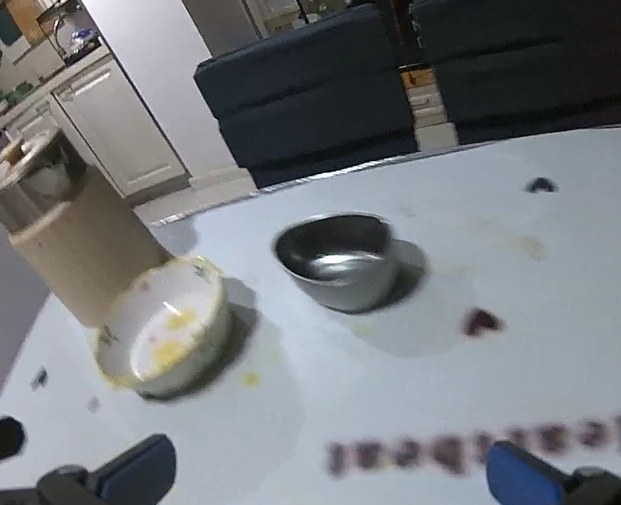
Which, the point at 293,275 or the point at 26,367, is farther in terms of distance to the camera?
the point at 26,367

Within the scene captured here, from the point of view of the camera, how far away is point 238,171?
2.336m

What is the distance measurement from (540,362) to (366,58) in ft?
2.151

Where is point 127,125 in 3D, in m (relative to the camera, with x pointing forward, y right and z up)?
(2.300, -0.928, 0.672)

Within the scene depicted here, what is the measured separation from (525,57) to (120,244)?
0.707 metres

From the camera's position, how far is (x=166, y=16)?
184.1 cm

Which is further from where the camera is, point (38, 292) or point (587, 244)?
point (38, 292)

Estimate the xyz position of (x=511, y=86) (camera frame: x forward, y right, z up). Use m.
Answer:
(0.779, 0.350, 0.309)

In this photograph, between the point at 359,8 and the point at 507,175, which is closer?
the point at 507,175

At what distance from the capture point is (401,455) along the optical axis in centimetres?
29.3

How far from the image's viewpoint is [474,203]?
44.7 cm

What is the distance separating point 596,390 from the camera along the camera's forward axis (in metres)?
0.268

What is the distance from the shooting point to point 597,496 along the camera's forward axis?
0.067 m

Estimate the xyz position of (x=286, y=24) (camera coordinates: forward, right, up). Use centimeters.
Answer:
(223.8, -13.1, 115.3)

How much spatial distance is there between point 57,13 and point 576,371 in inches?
103.85

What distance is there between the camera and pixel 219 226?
59.6 centimetres

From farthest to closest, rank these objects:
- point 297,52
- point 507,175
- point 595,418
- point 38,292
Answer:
point 38,292
point 297,52
point 507,175
point 595,418

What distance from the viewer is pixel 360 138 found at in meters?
0.917

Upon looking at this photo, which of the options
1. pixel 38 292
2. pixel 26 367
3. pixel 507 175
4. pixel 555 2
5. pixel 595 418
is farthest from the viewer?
pixel 38 292

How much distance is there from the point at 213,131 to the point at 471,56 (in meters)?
1.667

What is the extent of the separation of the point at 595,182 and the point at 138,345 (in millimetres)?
488

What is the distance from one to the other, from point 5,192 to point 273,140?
59.7 centimetres

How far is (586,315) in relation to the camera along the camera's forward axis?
31.2 cm
